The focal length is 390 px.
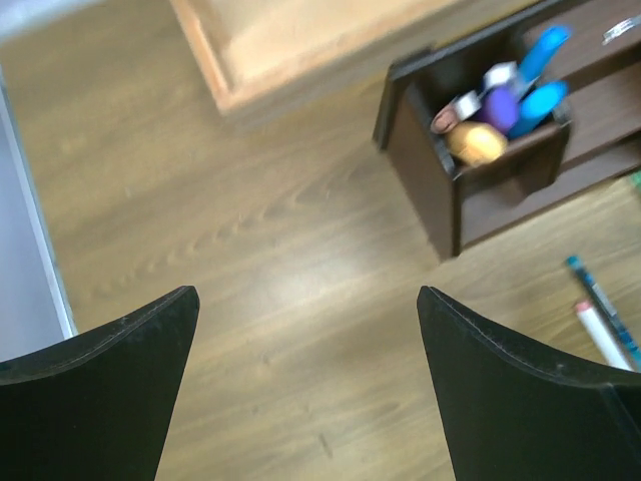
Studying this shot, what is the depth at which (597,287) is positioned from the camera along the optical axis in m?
0.346

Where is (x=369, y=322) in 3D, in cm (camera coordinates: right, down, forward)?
(4.3, 7.2, 36.8)

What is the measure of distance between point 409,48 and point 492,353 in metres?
0.376

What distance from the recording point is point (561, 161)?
0.872 ft

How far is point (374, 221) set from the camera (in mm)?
379

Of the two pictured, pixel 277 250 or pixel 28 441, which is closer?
pixel 28 441

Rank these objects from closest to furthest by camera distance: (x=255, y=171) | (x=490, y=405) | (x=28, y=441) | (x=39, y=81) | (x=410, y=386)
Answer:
(x=28, y=441) → (x=490, y=405) → (x=410, y=386) → (x=255, y=171) → (x=39, y=81)

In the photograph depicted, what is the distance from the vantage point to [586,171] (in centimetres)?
32.1

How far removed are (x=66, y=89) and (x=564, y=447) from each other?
0.532 m

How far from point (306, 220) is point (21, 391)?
32.7 cm

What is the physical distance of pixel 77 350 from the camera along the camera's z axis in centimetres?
8.6

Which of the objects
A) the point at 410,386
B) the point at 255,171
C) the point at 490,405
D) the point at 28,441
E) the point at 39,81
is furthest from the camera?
the point at 39,81

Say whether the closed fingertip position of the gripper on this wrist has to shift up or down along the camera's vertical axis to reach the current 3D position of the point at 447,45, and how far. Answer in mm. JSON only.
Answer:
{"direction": "up", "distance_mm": 144}

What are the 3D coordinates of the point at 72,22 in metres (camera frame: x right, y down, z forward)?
(-0.285, -0.253, 0.441)

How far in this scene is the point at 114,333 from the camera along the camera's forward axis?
9.7 cm

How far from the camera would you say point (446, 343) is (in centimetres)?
11.7

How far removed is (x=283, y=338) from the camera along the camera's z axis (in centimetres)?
37.4

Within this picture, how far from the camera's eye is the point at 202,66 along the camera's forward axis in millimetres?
359

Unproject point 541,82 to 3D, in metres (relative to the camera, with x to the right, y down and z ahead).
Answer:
(0.136, -0.101, 0.242)

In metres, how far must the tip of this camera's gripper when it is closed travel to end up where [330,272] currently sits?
0.229

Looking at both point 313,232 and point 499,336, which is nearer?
point 499,336

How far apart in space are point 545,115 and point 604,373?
20.6 centimetres

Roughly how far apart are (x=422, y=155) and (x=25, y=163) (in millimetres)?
425

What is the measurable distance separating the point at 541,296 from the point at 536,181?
11.6 cm

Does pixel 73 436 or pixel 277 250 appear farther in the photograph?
pixel 277 250

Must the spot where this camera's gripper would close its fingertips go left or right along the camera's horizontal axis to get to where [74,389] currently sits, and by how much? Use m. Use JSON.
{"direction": "left", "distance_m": 0.043}

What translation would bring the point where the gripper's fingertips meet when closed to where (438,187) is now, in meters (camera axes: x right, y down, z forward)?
(0.087, -0.059, 0.126)
